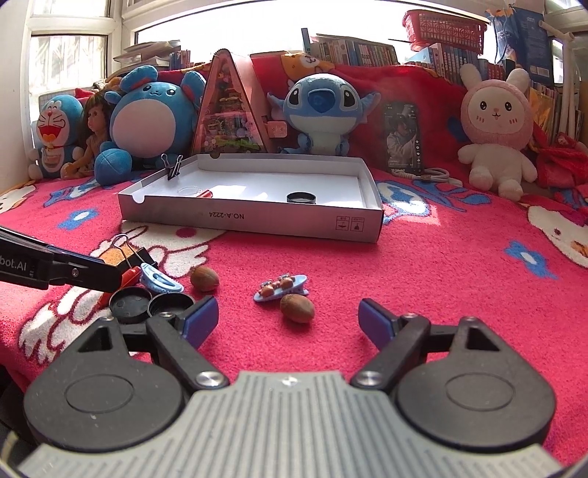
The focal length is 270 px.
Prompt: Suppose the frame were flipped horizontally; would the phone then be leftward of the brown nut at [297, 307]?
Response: Yes

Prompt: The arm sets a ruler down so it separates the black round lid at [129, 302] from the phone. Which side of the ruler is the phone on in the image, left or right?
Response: Right

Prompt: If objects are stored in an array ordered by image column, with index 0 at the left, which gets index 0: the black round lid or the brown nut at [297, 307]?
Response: The black round lid

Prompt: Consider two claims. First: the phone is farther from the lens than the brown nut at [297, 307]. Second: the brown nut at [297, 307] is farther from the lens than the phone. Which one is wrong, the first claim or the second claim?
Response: The second claim

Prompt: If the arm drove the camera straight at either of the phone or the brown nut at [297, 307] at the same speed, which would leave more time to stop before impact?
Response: The phone

